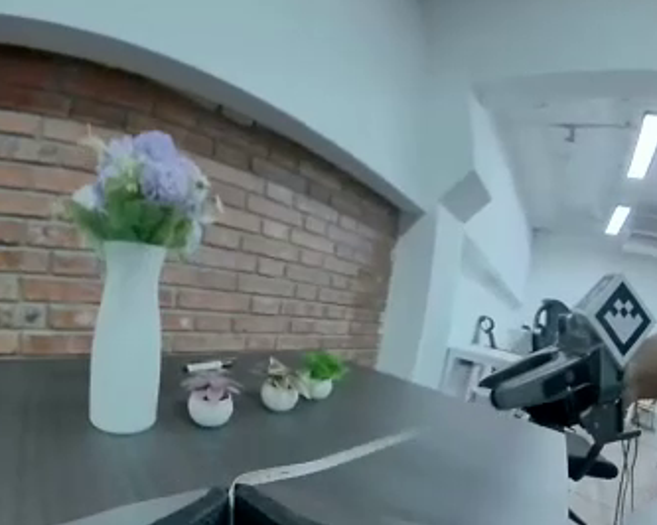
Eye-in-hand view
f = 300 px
How far off is the tape near <334, 458> from the spot at pixel <22, 338>? Around 62.8 cm, point to point.
Estimate depth: the spot at pixel <119, 285>. Somewhere near 27.7 cm.
Tell me the distance from the viewpoint to the vase near <129, 362>. That's 27.0 cm.
Guess how far the spot at pixel <28, 387> is from the lens. The spot at pixel <28, 387> sits about 27.0 cm away.
Please verify whether the lens is less than 40 cm from the spot at pixel <164, 492>. (yes/no) yes
Tell me how far into the scene the spot at pixel <273, 350> sits, measured from the camera. The depth is 92.1 cm.
